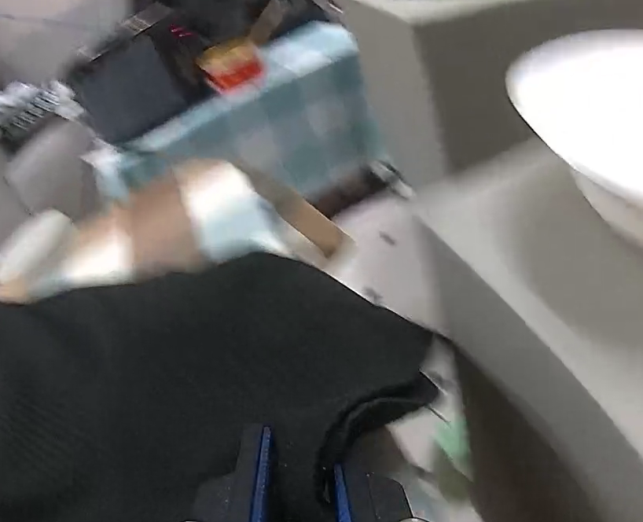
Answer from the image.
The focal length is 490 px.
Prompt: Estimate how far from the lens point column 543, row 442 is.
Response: 184 millimetres

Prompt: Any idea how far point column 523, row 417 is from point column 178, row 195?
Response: 381 millimetres

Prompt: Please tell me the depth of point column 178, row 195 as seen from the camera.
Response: 465 millimetres

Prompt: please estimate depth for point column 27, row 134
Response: 1563 millimetres

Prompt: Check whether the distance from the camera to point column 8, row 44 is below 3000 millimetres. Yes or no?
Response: yes

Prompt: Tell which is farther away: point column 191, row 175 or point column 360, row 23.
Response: point column 360, row 23

